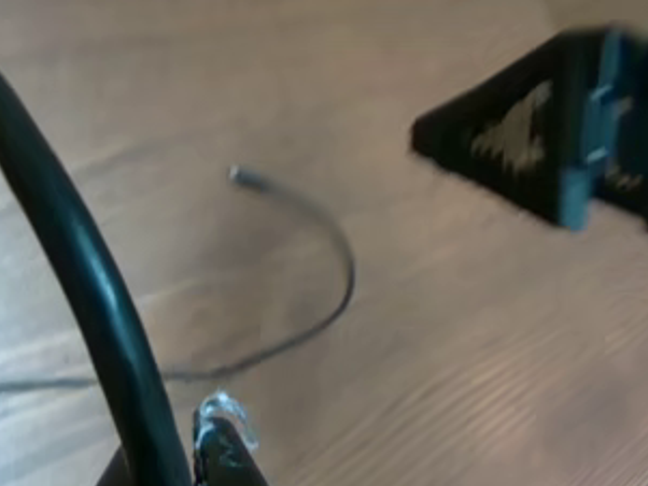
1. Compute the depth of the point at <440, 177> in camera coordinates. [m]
0.76
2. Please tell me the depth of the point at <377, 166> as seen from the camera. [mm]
708
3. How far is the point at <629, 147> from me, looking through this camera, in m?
0.26
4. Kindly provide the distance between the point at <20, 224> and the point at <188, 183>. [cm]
15
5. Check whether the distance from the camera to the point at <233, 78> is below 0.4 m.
no
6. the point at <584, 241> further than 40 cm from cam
yes
